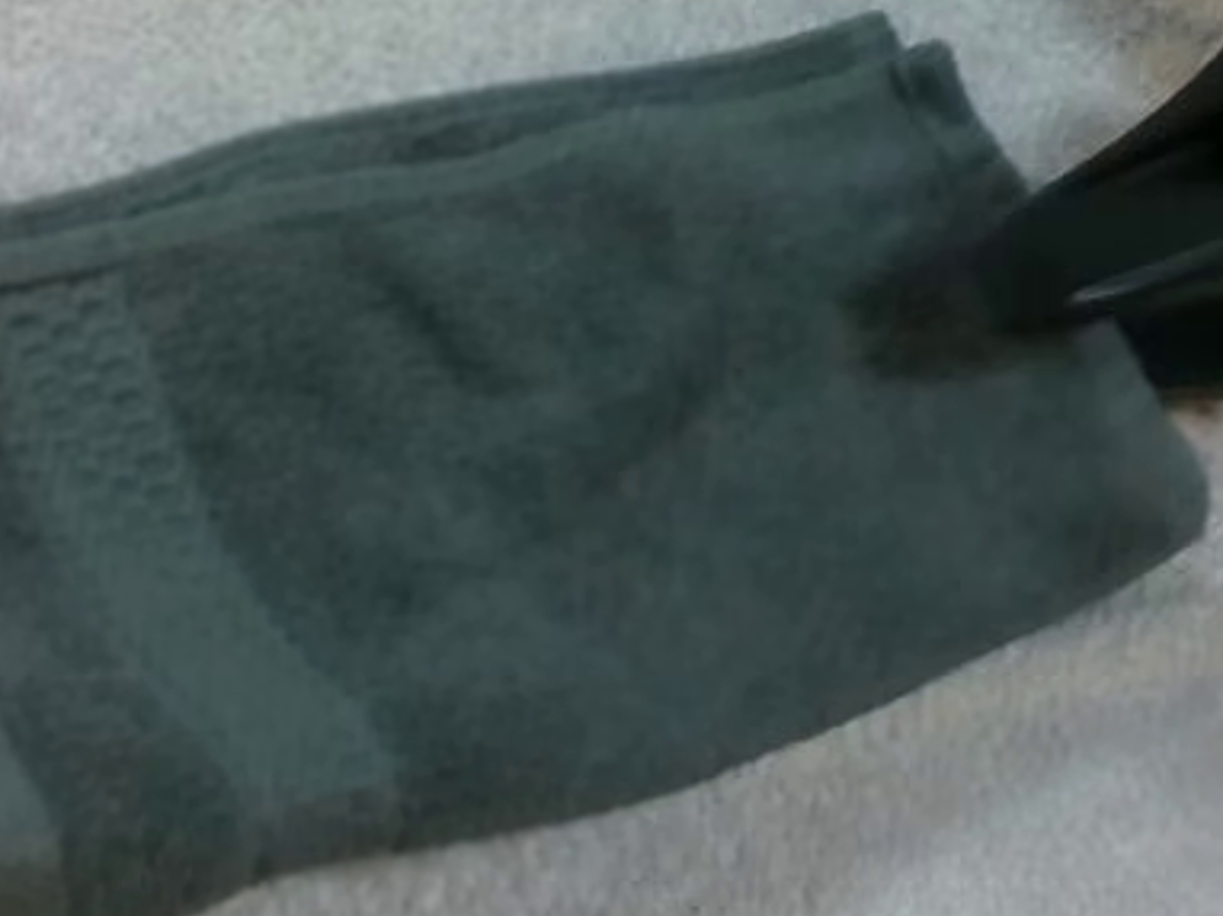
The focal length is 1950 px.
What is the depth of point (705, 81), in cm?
44.1
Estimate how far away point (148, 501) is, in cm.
34.8
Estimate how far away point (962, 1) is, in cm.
49.2
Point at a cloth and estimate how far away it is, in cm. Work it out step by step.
Position in the image: (469, 466)
Edges: (349, 121), (557, 817)
Span in pixels = √((557 − 349)² + (817 − 121)²) = 726 px
Actual span ≈ 14.6 cm
Distance from the camera = focal length × actual span ÷ span in pixels = 1950 × 14.6 ÷ 726 = 39.2 cm
